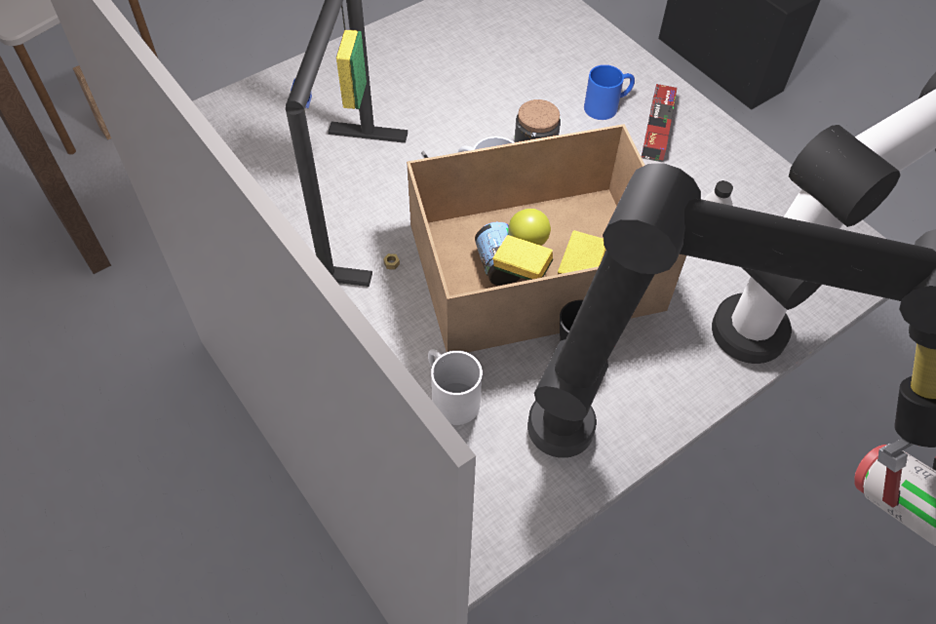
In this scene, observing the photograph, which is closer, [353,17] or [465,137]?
[353,17]

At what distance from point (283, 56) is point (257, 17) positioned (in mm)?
249

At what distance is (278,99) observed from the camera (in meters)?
1.83

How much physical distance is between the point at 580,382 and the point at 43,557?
5.030ft

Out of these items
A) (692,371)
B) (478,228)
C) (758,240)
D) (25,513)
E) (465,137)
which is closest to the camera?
(758,240)

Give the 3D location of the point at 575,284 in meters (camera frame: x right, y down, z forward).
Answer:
(0.173, -0.045, 1.400)

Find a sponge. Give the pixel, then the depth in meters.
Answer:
(523, 258), 1.469 meters

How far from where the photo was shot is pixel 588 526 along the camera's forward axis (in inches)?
84.42

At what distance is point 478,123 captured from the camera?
1804mm

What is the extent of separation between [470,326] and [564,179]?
0.39 m

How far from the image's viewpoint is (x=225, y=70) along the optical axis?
10.060 feet

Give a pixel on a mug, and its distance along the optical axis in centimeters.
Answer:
(605, 91), 175.1 centimeters

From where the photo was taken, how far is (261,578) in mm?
2059

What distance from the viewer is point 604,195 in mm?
1692

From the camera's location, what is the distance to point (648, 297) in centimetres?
149.2

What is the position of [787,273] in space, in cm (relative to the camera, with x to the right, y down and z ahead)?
(34.6, -4.2, 94.3)

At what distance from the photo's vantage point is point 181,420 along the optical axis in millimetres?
2290

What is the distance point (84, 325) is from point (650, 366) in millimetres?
1701

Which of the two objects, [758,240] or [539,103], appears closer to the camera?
[758,240]
